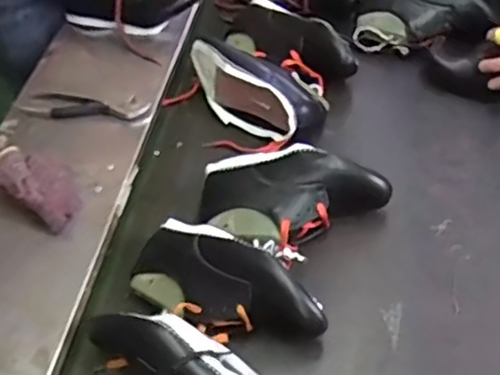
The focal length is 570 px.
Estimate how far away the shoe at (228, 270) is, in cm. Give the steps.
Edge pixels: (141, 250), (327, 324)
Physical size across the line of sight ≈ 23.3 cm
Apparent size = √((327 - 141)² + (324 - 250)²) = 200 px
Distance = focal length · physical size / apparent size = 570 · 23.3 / 200 = 66.4 cm
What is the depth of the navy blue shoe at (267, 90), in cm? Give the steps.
Edge pixels: (191, 61), (326, 119)
Physical size across the line of sight ≈ 22.7 cm
Apparent size = √((326 - 191)² + (119 - 61)²) = 147 px
Distance = focal length · physical size / apparent size = 570 · 22.7 / 147 = 88.0 cm
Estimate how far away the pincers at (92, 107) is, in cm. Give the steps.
Edge pixels: (18, 105), (150, 109)
Physical size across the line of sight ≈ 19.8 cm
Apparent size = √((150 - 18)² + (109 - 105)²) = 132 px
Distance = focal length · physical size / apparent size = 570 · 19.8 / 132 = 85.5 cm
